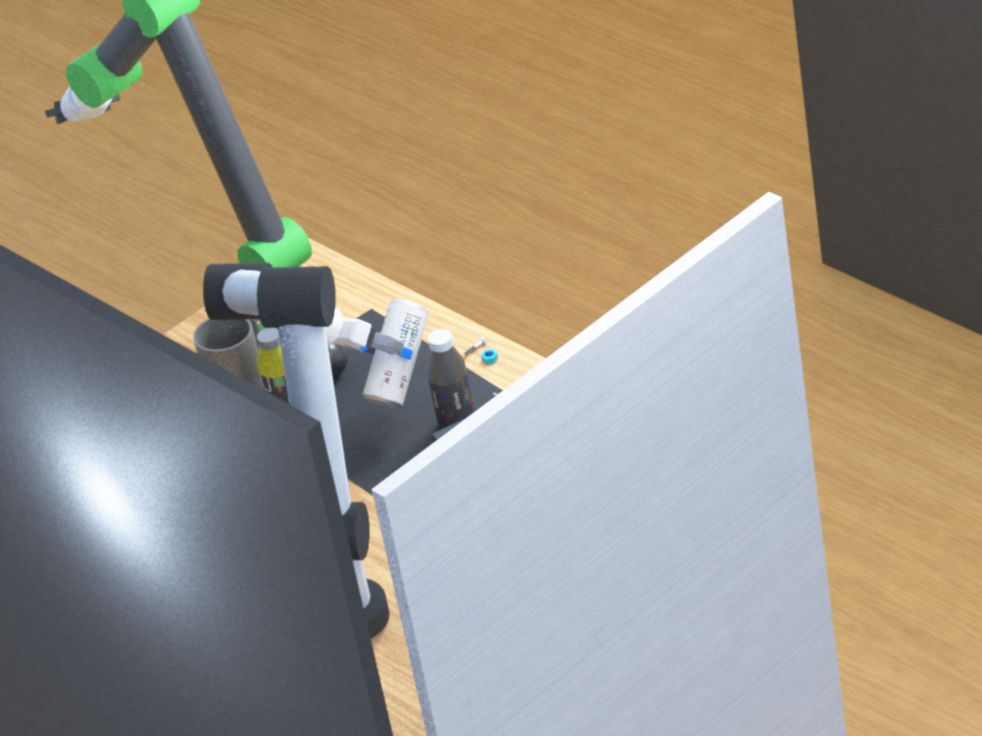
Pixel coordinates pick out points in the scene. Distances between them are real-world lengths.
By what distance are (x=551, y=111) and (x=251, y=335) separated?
2.112 meters

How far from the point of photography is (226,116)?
4570mm

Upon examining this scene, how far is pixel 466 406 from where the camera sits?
4.525 metres

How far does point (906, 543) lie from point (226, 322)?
1385 millimetres

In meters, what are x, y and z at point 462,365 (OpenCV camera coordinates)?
(-0.036, -0.004, 4.494)

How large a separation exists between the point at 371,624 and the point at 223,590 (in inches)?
11.62

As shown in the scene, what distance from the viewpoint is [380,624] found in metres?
4.269

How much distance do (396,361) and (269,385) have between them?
0.606 ft

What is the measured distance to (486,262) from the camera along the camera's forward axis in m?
6.283

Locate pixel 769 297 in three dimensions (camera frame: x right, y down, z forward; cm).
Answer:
(32.8, -8.3, 414.9)

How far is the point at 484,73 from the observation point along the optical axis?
22.179ft

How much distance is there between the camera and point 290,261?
465.0 cm

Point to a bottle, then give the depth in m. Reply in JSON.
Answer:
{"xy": [448, 380], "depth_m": 4.489}

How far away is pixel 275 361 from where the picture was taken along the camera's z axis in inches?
179.76

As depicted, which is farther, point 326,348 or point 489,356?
point 489,356

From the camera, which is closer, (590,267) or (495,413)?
(495,413)

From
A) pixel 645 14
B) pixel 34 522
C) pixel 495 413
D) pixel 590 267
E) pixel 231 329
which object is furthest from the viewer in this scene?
pixel 645 14

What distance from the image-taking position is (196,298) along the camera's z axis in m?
6.328
